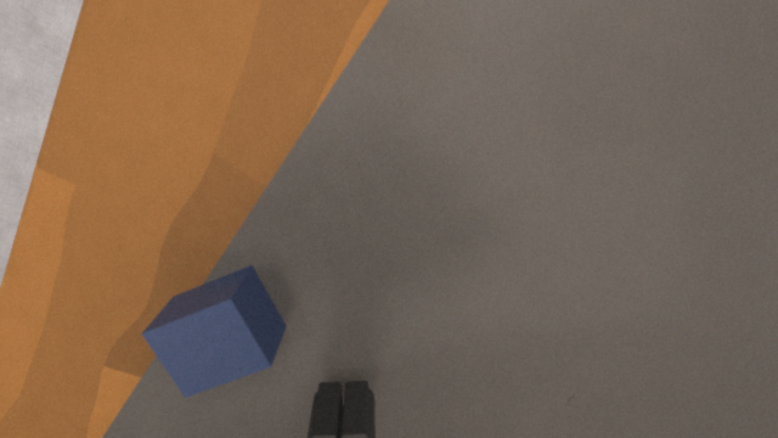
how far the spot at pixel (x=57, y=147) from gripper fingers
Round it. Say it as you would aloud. Nine centimetres
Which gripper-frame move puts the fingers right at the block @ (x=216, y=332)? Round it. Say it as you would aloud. Left by three centimetres, up by three centimetres, back by one centimetre
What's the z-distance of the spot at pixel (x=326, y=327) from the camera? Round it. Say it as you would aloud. Thirteen centimetres
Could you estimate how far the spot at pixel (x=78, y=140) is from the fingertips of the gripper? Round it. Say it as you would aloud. Nine centimetres
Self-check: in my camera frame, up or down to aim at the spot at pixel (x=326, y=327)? Up
